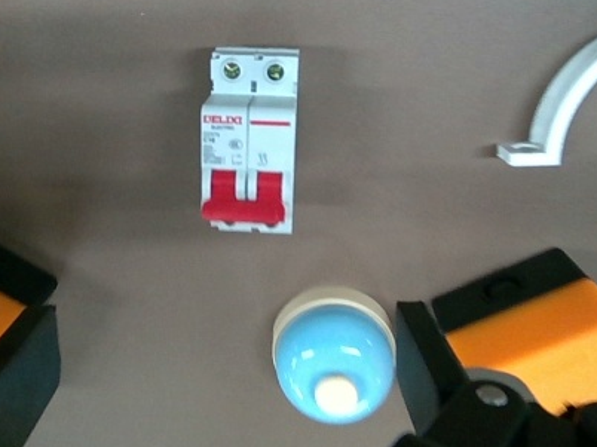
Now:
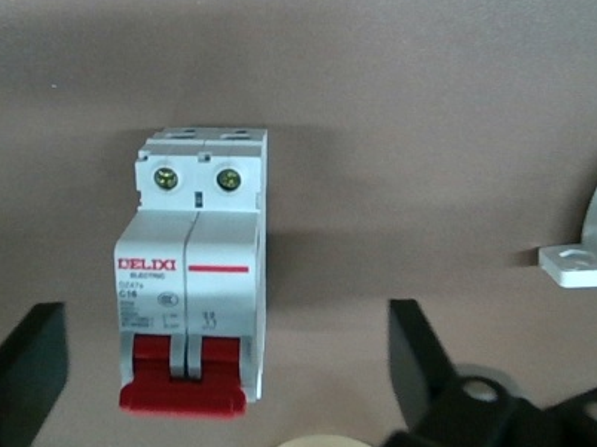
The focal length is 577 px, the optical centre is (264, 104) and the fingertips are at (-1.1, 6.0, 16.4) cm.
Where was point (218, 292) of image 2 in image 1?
[269, 139]
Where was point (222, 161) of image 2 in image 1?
[270, 59]
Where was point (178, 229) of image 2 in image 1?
[242, 101]
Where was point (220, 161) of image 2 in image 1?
[269, 59]
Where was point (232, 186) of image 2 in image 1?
[277, 77]
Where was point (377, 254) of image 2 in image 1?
[378, 145]
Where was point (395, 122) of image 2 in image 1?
[393, 46]
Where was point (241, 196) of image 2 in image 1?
[283, 84]
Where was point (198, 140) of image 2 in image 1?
[252, 48]
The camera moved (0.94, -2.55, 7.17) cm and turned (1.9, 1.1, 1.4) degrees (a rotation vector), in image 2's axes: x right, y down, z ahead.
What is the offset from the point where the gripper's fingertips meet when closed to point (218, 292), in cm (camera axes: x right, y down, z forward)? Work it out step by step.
Match in image 1: (269, 139)
Lens distortion: small
Without the rotation = (269, 139) rotated by (-1.9, -1.1, -1.4) degrees = (259, 158)
Disparity in y = 158 - 292 = -134 px
Pixels from centre = 158 - 104 = 54 px
Depth = (focal length * move down - pixels from centre * move ahead) / disparity = (577 * (-2.55) - 54 * 7.17) / (-134) = (-1471.35 - 387.18) / (-134) = -1858.53 / (-134) = 13.9 cm
Right of the camera = (x - centre x) * depth / focal length = (218 - 264) * 13.9 / 577 = -1.1 cm
Down from the camera = (y - centre y) * depth / focal length = (292 - 104) * 13.9 / 577 = 4.5 cm
Offset = (right, down, depth) - fingertips = (-1.1, 4.5, 13.9) - (-1.1, 6.0, 16.4) = (0.0, -1.5, -2.5) cm
Between the fingers? maybe
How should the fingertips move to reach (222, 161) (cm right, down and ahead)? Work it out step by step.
Match in image 1: (270, 59)
Lens distortion: small
Without the rotation = (270, 59) rotated by (-1.9, -1.1, -1.4) degrees = (258, 78)
Disparity in y = 78 - 161 = -83 px
Pixels from centre = 78 - 104 = -26 px
Depth = (focal length * move down - pixels from centre * move ahead) / disparity = (577 * (-2.55) - (-26) * 7.17) / (-83) = (-1471.35 - (-186.42)) / (-83) = -1284.93 / (-83) = 15.5 cm
Right of the camera = (x - centre x) * depth / focal length = (222 - 264) * 15.5 / 577 = -1.1 cm
Down from the camera = (y - centre y) * depth / focal length = (161 - 104) * 15.5 / 577 = 1.5 cm
Offset = (right, down, depth) - fingertips = (-1.1, 1.5, 15.5) - (-1.1, 6.0, 16.4) = (0.0, -4.5, -0.9) cm
Between the fingers? no
